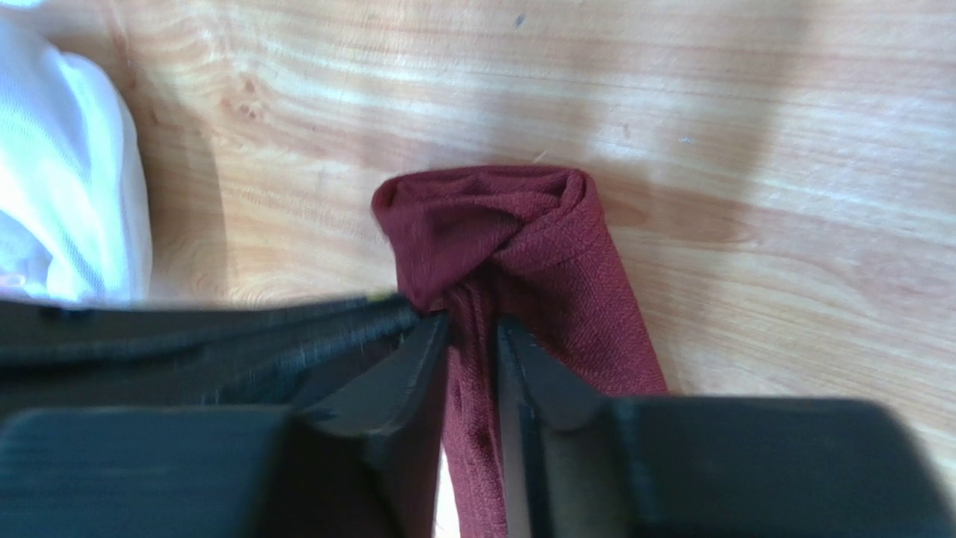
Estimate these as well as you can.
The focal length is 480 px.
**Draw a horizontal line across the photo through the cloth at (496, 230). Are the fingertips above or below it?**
In the photo, the fingertips are below the cloth at (496, 230).

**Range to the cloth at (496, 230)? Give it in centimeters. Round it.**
Maybe 14 cm.

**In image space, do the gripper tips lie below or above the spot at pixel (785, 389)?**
The gripper tips appear above the spot at pixel (785, 389) in the image.

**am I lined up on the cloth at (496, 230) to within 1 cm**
No.

